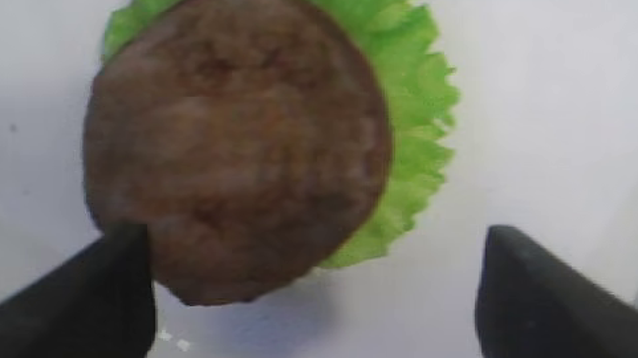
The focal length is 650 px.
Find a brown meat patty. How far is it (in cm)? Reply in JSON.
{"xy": [239, 130], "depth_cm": 18.5}
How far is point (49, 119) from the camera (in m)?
0.23
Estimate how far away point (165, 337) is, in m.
0.23
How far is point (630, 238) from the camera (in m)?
0.22
